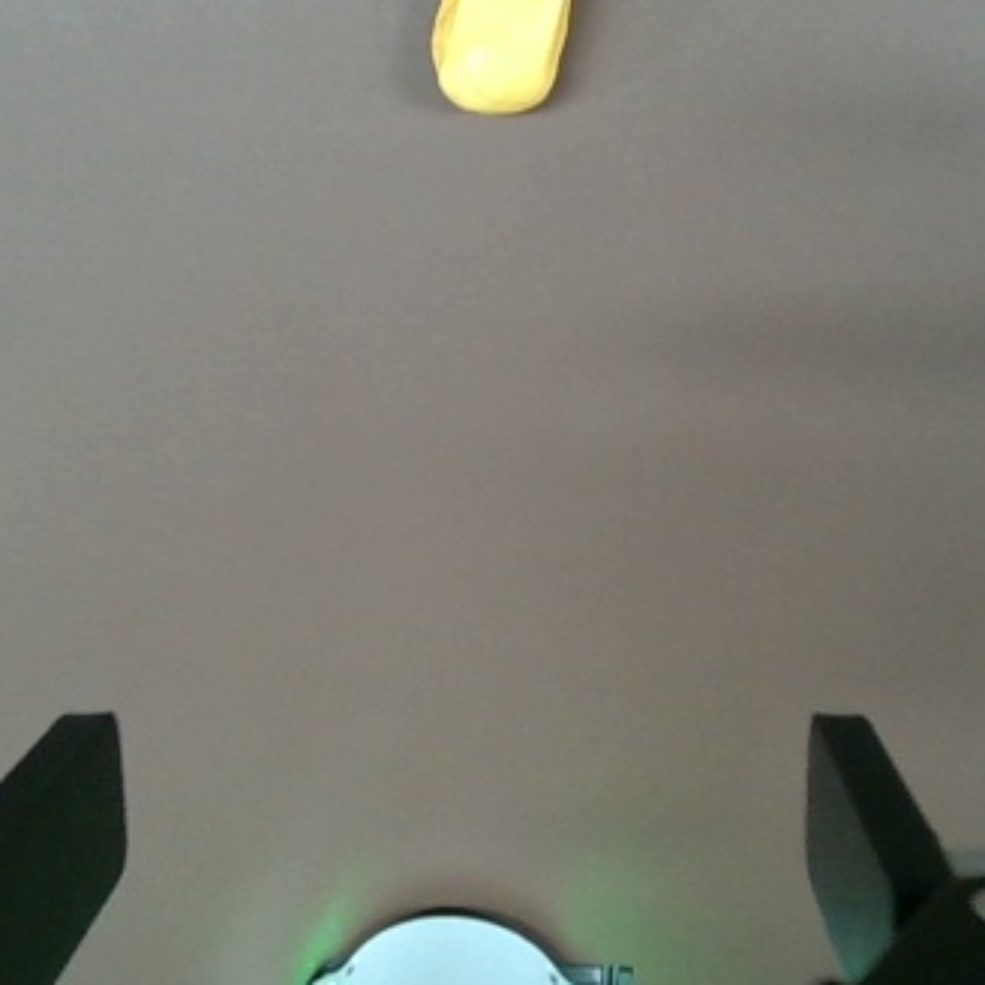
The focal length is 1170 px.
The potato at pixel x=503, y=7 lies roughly 0.395m from the fingertips.
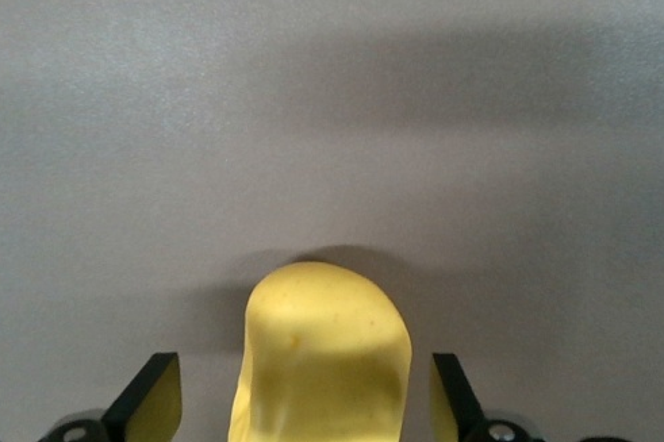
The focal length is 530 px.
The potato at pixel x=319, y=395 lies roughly 0.011m from the fingertips.
